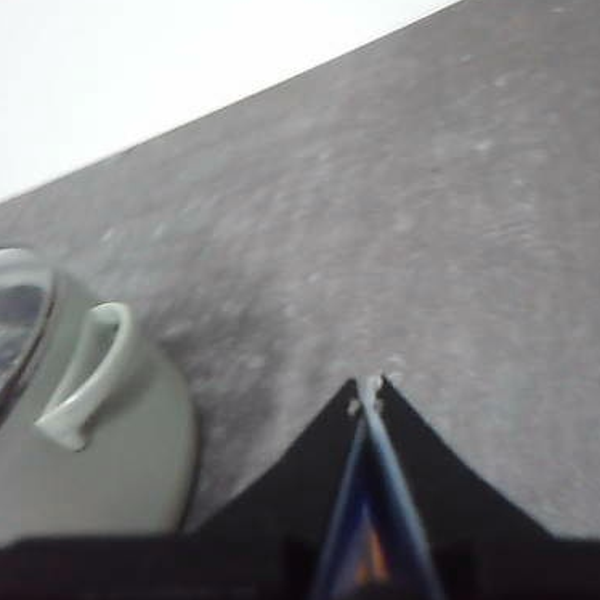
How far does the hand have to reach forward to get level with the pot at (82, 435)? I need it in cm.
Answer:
about 16.2 cm
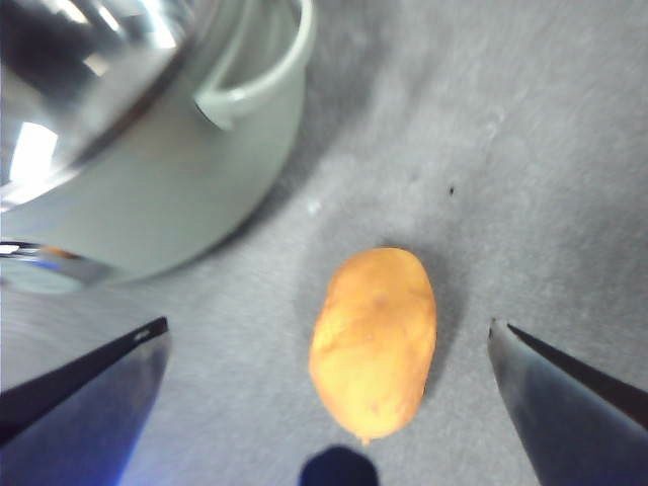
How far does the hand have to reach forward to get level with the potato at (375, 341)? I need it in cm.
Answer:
about 6.0 cm
